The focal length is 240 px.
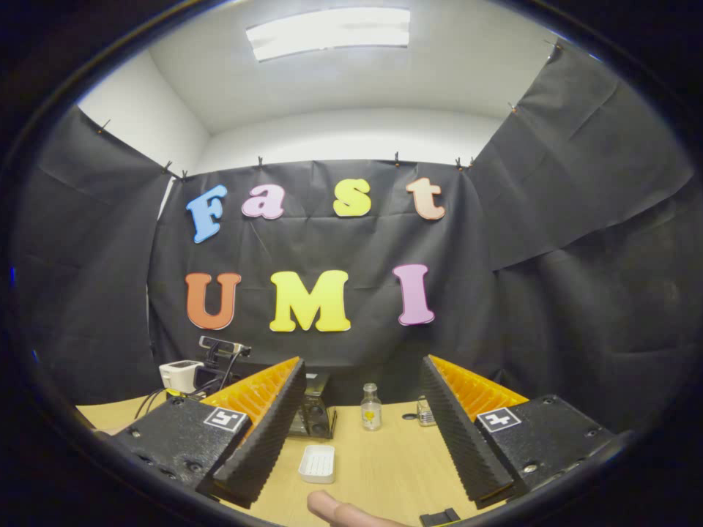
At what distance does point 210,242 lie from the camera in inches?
41.27

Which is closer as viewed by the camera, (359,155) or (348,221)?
(348,221)

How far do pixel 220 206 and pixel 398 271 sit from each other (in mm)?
1006

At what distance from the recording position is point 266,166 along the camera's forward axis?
120.9cm

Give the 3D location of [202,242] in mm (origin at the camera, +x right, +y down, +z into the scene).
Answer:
(-775, -126, 1044)

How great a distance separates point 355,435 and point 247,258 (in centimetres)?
95.3

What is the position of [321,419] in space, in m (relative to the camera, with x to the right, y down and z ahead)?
(-0.085, 0.460, 0.486)

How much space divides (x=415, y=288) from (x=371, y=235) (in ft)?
1.162

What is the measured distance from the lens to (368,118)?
5.812 feet

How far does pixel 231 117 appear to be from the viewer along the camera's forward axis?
1.754m

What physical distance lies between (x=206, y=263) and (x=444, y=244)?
1.164 meters

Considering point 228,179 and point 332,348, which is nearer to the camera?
point 332,348

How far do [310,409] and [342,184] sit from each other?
117.7 centimetres

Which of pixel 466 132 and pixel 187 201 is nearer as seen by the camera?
pixel 187 201

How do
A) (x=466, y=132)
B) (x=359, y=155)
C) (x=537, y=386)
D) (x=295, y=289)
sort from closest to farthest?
(x=537, y=386) → (x=295, y=289) → (x=359, y=155) → (x=466, y=132)

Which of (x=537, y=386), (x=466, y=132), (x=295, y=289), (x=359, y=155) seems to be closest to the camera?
(x=537, y=386)

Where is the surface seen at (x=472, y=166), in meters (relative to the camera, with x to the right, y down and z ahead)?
(0.700, -0.650, 1.136)

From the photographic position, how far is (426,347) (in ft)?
3.022

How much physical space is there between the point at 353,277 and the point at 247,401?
96.4 cm

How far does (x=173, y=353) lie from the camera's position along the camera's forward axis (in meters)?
0.844

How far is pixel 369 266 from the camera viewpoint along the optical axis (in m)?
1.055

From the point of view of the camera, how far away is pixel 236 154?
166.0 cm

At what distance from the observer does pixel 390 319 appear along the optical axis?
967 mm
